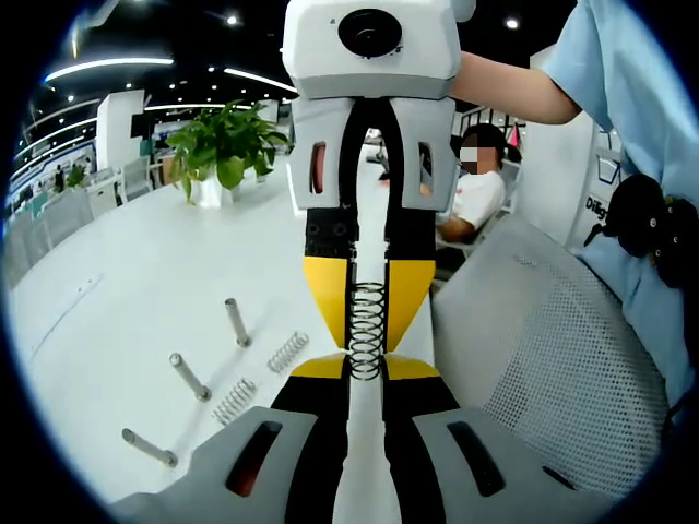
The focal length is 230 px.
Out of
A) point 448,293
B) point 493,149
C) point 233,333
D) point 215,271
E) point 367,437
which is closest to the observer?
point 367,437

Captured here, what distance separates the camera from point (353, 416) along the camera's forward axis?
0.530 ft

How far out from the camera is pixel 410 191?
99mm

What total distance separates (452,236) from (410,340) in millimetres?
725

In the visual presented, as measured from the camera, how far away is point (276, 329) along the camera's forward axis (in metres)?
0.240

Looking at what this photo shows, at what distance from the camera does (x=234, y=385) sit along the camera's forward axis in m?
0.166

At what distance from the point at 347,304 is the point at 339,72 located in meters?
0.106

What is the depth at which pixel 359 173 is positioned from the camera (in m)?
1.186

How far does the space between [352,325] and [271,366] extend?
132 mm

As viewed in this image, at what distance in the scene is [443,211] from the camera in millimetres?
100

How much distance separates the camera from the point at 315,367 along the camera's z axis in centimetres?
9.0

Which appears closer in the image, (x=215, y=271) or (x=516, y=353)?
(x=516, y=353)

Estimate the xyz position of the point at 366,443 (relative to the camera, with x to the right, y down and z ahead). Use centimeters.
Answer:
(0.6, 15.0, 13.9)

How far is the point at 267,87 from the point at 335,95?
6660 mm

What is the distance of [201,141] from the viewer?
0.430m

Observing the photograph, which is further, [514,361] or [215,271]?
[215,271]

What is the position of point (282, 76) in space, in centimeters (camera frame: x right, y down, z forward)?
(-189.6, -442.6, 424.5)

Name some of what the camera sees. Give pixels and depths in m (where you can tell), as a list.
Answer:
- person [475,192]: 0.861 m
- mesh chair [557,360]
- spring [367,326]: 0.110 m
